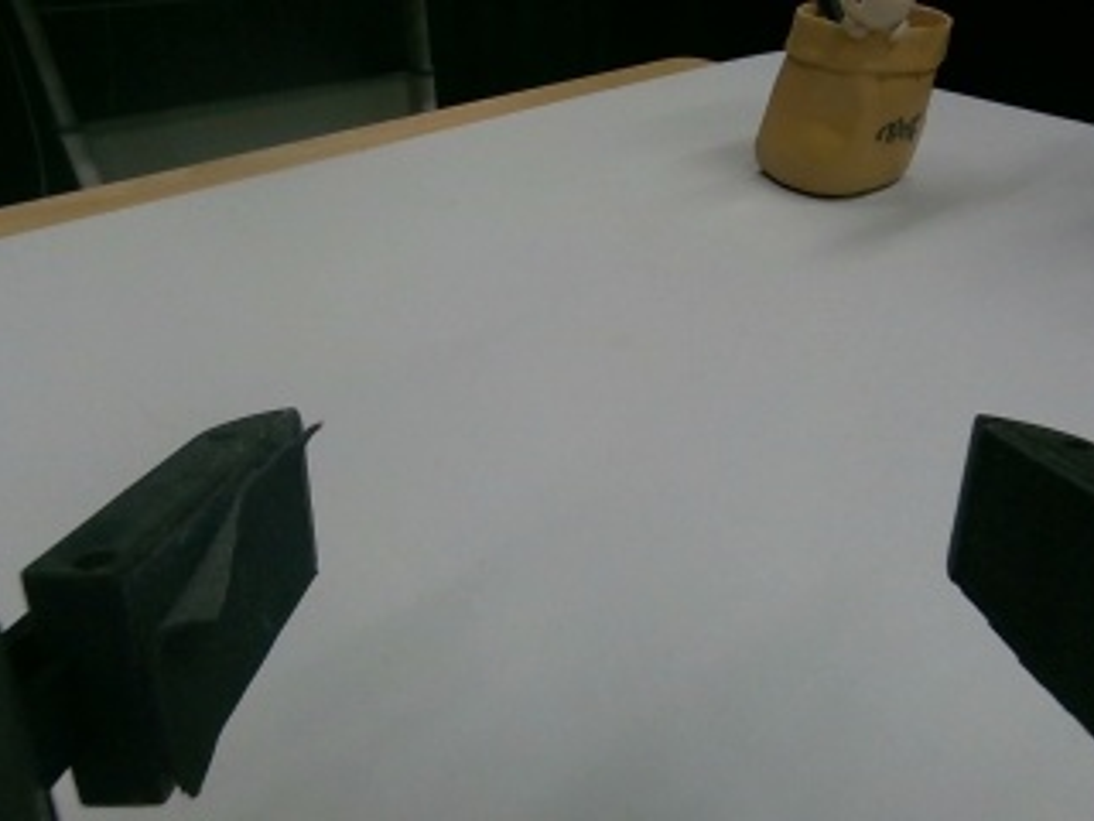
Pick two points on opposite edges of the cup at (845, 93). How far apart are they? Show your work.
Physical size ≈ 7.5 cm
Edges: (776, 72), (923, 118)
Size in the image = sqrt((923 - 776)^2 + (118 - 72)^2) = 154 px
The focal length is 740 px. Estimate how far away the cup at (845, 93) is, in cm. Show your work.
Distance from the camera = focal length * physical size / size in the image = 740 * 7.5 / 154 = 36.0 cm
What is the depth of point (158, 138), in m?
1.500
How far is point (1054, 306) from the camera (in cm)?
29.5
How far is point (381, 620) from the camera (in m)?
0.176
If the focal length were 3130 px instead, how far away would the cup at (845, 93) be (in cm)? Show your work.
Distance from the camera = focal length * physical size / size in the image = 3130 * 7.5 / 154 = 152.4 cm
